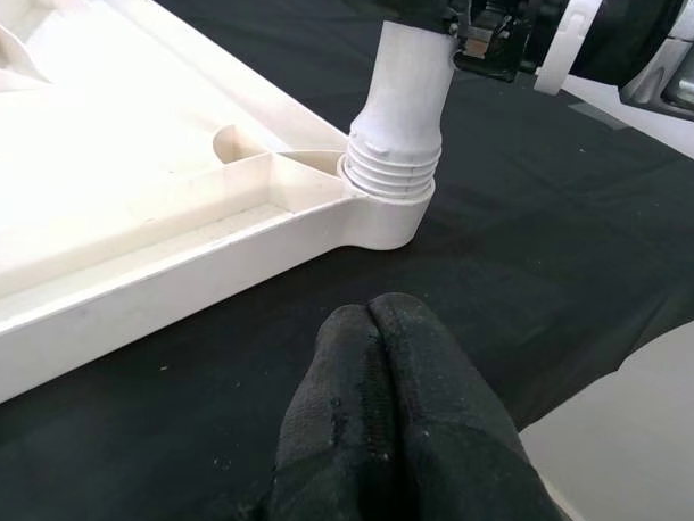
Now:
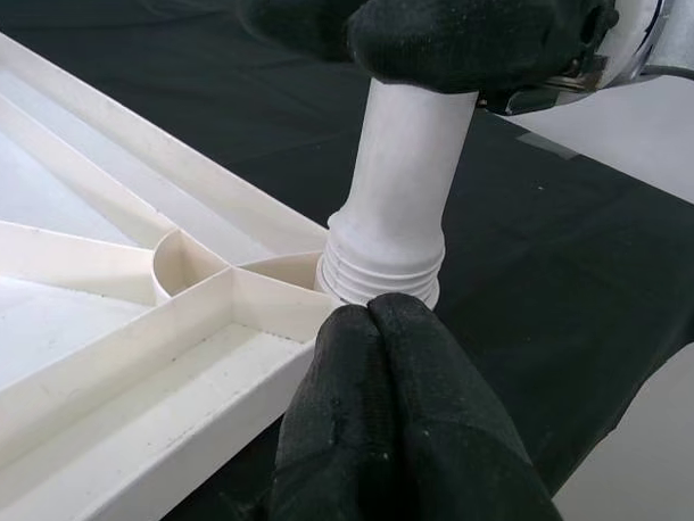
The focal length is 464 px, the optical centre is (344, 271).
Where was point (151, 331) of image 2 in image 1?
[203, 189]
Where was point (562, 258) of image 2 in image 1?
[581, 208]
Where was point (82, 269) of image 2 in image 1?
[156, 146]
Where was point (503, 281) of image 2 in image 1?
[517, 216]
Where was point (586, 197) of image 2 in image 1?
[624, 163]
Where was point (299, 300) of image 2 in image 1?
[324, 185]
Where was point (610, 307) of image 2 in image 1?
[615, 252]
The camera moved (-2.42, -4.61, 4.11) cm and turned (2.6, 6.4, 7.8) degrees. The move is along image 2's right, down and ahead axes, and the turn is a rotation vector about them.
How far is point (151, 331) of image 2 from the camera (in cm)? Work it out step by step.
Same point in image 1: (203, 189)
Lens distortion: small
Without the rotation = (203, 189) rotated by (-2.6, -6.4, -7.8) degrees = (136, 232)
Disparity in y = 232 - 331 = -99 px
Pixels from centre = 232 - 271 = -39 px
Depth = (focal length * move down - pixels from centre * move ahead) / disparity = (464 * (-4.61) - (-39) * 4.11) / (-99) = (-2139.04 - (-160.29)) / (-99) = -1978.75 / (-99) = 20.0 cm
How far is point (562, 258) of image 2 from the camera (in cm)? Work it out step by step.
Same point in image 1: (581, 208)
Lens distortion: small
Without the rotation = (581, 208) rotated by (-2.6, -6.4, -7.8) degrees = (509, 205)
Disparity in x = 509 - 562 = -53 px
Pixels from centre = 509 - 344 = 165 px
Depth = (focal length * move right - pixels from centre * move ahead) / disparity = (464 * (-2.42) - 165 * 4.11) / (-53) = (-1122.88 - 678.15) / (-53) = -1801.03 / (-53) = 34.0 cm
